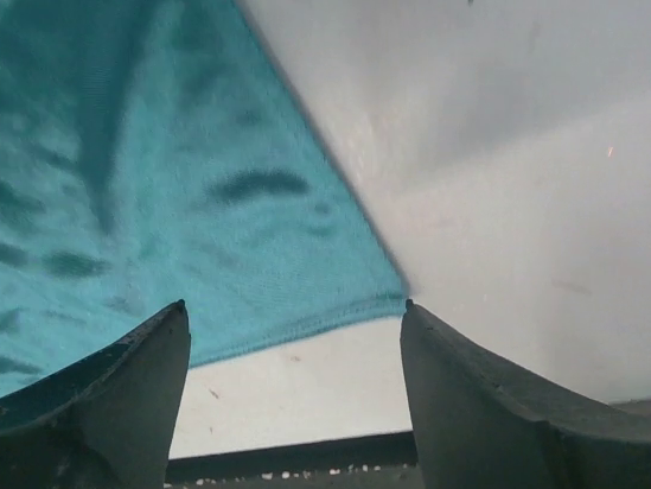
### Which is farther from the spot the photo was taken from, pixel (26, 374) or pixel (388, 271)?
Farther: pixel (26, 374)

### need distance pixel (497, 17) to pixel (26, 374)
Somewhere around 28 centimeters.

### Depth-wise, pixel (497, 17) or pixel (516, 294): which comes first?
Pixel (497, 17) sits closer.

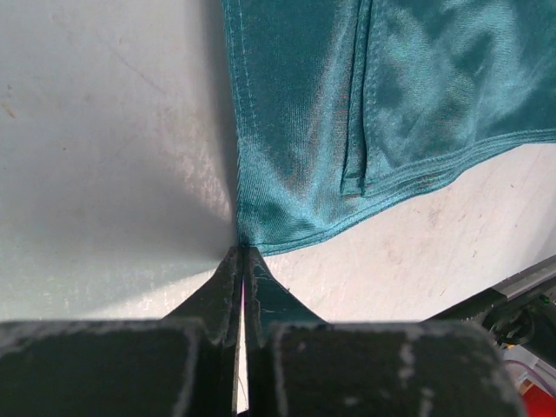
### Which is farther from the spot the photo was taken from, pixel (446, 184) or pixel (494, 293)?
Farther: pixel (494, 293)

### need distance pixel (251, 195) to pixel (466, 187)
Somewhere around 17 centimeters.

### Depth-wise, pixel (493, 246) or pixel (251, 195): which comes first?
Pixel (251, 195) sits closer.

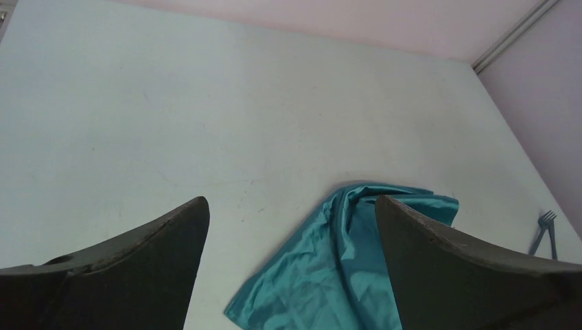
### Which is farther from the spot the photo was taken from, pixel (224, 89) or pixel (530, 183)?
Farther: pixel (530, 183)

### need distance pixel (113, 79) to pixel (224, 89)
Somewhere around 18 centimeters.

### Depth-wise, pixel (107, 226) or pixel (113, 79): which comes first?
Pixel (107, 226) sits closer.

